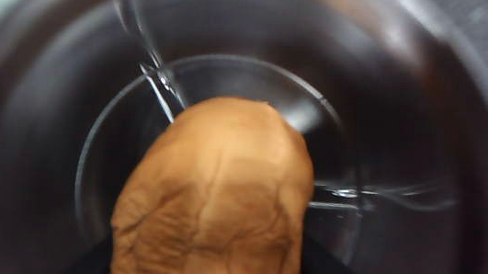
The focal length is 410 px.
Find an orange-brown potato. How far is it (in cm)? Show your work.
Position in the image: (212, 224)
Edge pixels: (112, 229), (301, 229)
Span in the image = 301 - 112 = 189 px
Real span ≈ 4.6 cm
Depth = focal length × real span / span in the image = 410 × 4.6 / 189 = 10.0 cm
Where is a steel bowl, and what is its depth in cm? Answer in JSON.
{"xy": [10, 151], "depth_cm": 15.1}
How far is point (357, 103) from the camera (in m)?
0.148
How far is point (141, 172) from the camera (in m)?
0.104
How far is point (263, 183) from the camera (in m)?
0.095
